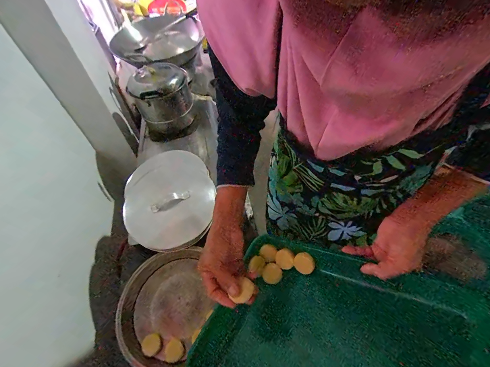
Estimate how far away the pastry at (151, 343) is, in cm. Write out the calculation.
Edge pixels: (151, 333), (151, 357)
Real size ≈ 5.2 cm
Size in the image = 357 - 333 = 24 px
Focal length ≈ 230 px
Depth = focal length * real size / size in the image = 230 * 5.2 / 24 = 49.8 cm
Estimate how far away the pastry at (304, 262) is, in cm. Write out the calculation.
Edge pixels: (304, 252), (304, 274)
Real size ≈ 4.4 cm
Size in the image = 274 - 252 = 22 px
Depth = focal length * real size / size in the image = 230 * 4.4 / 22 = 46.0 cm
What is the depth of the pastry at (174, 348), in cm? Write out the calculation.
Edge pixels: (173, 337), (173, 363)
Real size ≈ 5.6 cm
Size in the image = 363 - 337 = 26 px
Depth = focal length * real size / size in the image = 230 * 5.6 / 26 = 49.5 cm
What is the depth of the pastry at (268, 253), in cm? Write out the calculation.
Edge pixels: (258, 252), (276, 252)
Real size ≈ 3.9 cm
Size in the image = 276 - 258 = 18 px
Depth = focal length * real size / size in the image = 230 * 3.9 / 18 = 49.8 cm
